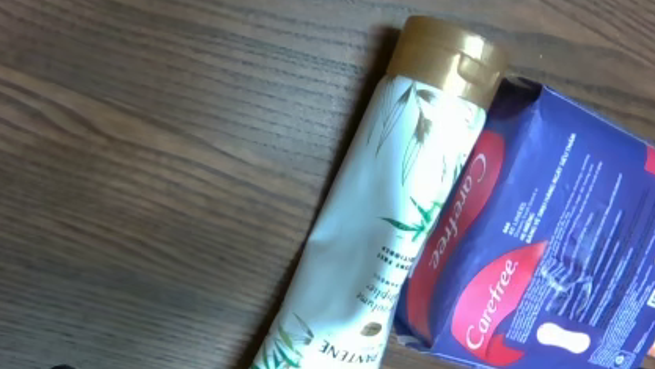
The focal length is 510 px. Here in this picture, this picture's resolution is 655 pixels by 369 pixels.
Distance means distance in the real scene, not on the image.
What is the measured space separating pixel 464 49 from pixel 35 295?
8.31 inches

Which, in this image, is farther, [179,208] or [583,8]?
[583,8]

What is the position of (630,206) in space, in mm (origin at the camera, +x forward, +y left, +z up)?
(215, -131, -9)

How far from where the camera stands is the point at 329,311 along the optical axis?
0.218m

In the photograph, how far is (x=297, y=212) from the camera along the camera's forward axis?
24.5cm

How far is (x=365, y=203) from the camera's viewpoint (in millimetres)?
215

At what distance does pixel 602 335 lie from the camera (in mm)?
227

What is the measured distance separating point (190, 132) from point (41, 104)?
0.060 m

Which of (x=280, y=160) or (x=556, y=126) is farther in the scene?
(x=280, y=160)

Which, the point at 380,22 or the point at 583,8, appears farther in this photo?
the point at 583,8

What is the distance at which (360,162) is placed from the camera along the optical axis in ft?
0.721

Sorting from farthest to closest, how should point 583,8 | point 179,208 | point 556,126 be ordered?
point 583,8 → point 179,208 → point 556,126

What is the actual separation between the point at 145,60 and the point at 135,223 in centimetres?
7.1

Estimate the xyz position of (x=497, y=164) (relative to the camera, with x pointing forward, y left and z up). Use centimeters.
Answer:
(20.7, -6.9, 0.8)

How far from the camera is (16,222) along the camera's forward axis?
0.725 ft

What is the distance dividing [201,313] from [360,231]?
0.089m

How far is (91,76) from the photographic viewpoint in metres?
0.219

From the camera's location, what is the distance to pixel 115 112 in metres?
0.223

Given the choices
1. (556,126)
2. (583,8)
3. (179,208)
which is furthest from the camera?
(583,8)

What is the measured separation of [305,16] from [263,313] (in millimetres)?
141

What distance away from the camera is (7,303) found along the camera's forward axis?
0.224 m

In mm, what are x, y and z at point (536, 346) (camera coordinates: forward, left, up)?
(219, -93, -72)

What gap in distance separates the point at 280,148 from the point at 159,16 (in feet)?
0.246
